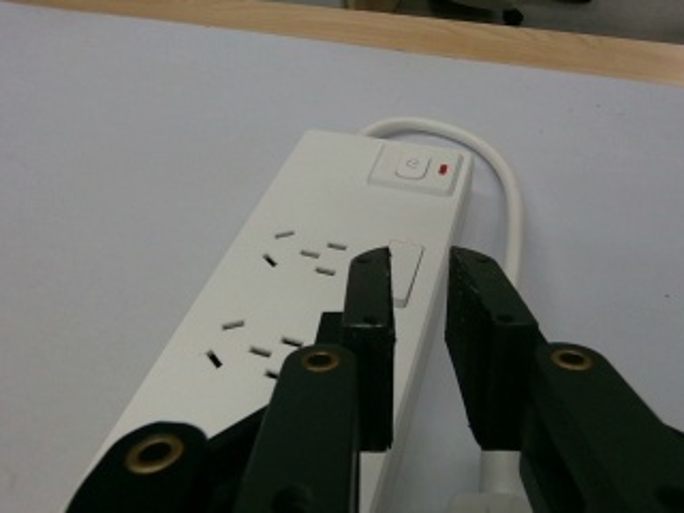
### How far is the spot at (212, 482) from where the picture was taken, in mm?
Its depth is about 63 mm.

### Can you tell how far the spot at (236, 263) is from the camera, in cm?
18.6 cm, roughly.

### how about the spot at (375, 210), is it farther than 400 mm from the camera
No

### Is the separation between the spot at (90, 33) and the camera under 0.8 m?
Yes

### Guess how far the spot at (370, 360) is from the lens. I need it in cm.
Looks like 7.9 cm.

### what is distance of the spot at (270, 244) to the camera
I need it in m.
0.190 m or so.

